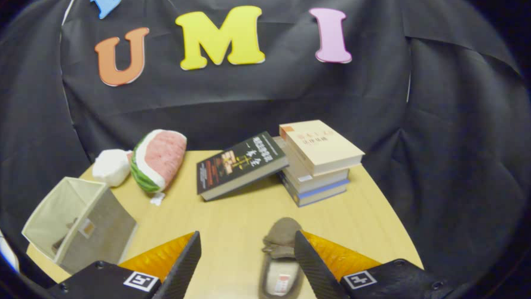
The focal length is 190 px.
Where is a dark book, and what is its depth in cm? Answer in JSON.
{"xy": [240, 164], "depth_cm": 52.5}
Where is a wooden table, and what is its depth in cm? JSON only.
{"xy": [235, 218], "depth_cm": 44.9}
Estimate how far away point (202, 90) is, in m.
0.748
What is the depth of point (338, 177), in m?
0.475
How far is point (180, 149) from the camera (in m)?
0.654
